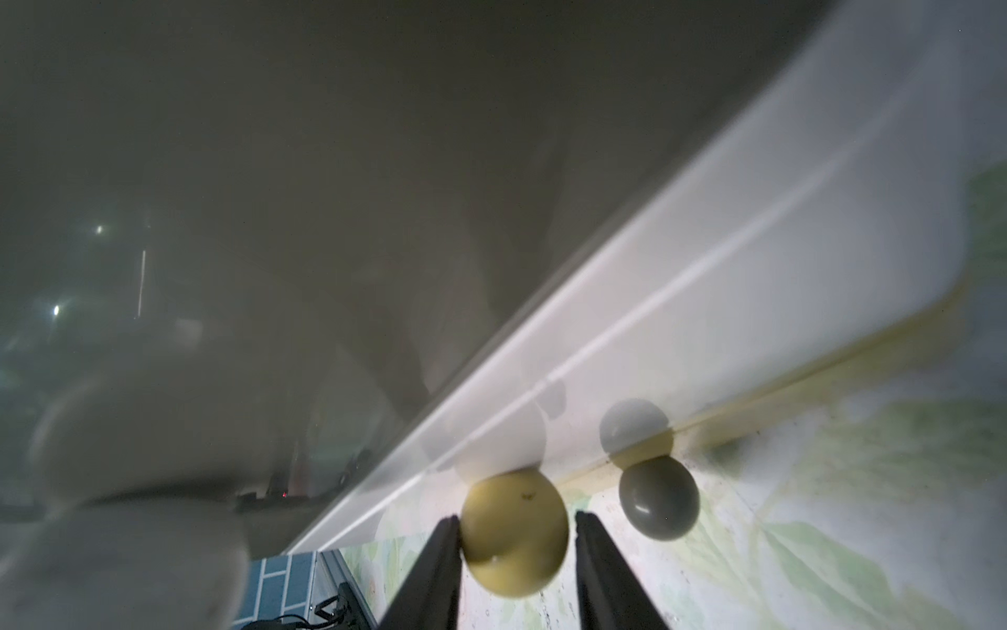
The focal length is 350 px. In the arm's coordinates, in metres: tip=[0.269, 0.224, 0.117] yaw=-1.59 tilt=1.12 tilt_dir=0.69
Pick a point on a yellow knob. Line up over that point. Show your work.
Yellow knob: at (515, 532)
Spot straight below the gripper: (638, 506)
Error right in the picture: about 0.011 m, ignoring height (the point only appears left of the landing spot because of the viewpoint)
Error up in the picture: about 0.002 m
Picture right, in the arm's axes = (cos(yaw), sin(yaw)) = (cos(-1.59), sin(-1.59)) = (-0.019, -1.000)
Picture up, in the arm's axes = (-sin(yaw), cos(yaw)) = (1.000, -0.019)
Move = error right * picture right + error up * picture up = 0.011 * (-0.019, -1.000) + 0.002 * (1.000, -0.019) = (0.002, -0.011) m
Target = tip + move = (0.269, 0.224) + (0.002, -0.011) = (0.271, 0.213) m
Distance to move = sqrt(0.002^2 + (-0.011)^2) = 0.011 m
Lined up before moving (within 0.02 m)? 0.011 < 0.02, so yes
